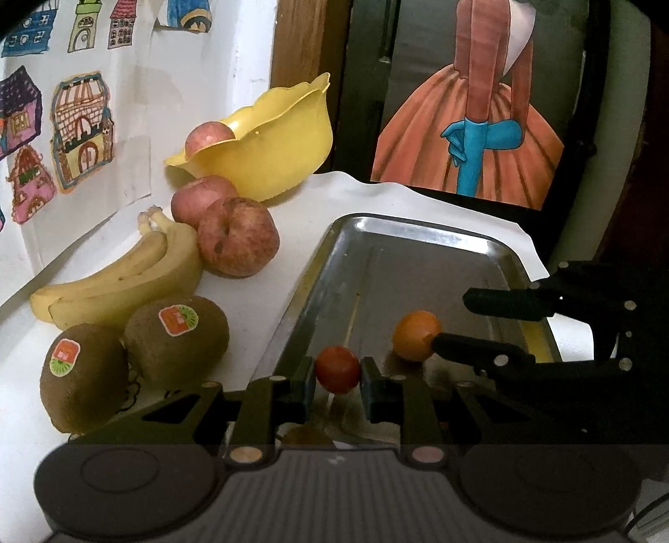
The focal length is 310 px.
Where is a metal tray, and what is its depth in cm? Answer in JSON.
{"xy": [377, 268], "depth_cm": 27.3}
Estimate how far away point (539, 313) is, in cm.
14.8
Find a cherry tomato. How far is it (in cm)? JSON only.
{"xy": [338, 366], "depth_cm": 15.1}
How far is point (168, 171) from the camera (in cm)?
32.7
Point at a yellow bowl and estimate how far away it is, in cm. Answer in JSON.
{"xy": [282, 142], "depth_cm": 26.7}
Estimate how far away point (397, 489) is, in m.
0.046
